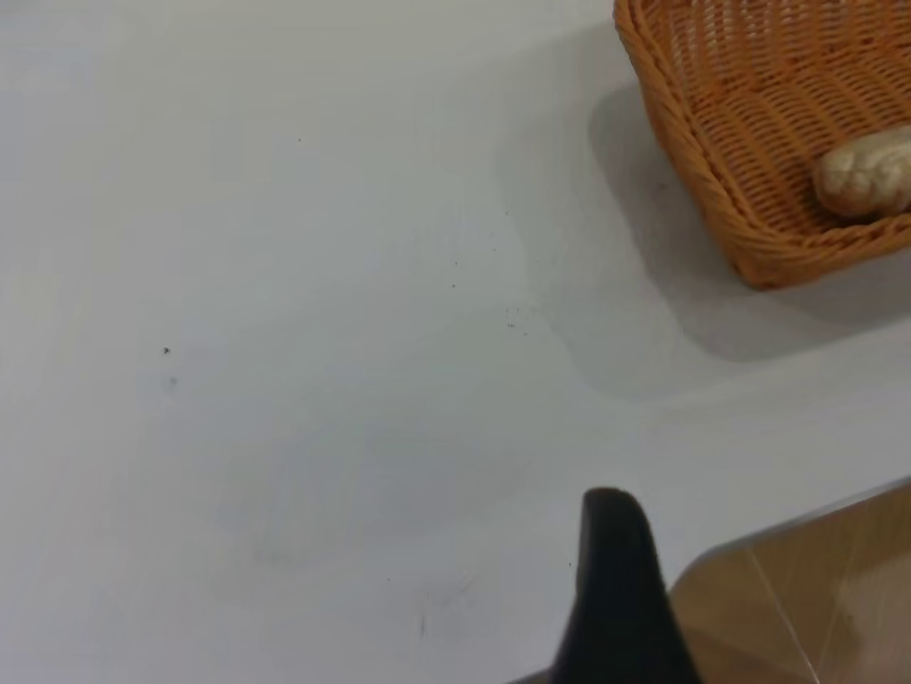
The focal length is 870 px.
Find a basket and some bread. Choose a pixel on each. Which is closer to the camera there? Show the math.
Basket: pixel (755, 84), depth ≈ 53.7 cm
Bread: pixel (861, 178), depth ≈ 44.5 cm
Comparison: 44.5 < 53.7
Closer: bread
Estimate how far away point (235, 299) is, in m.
0.507
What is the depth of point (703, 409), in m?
0.458
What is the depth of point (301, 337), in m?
0.493
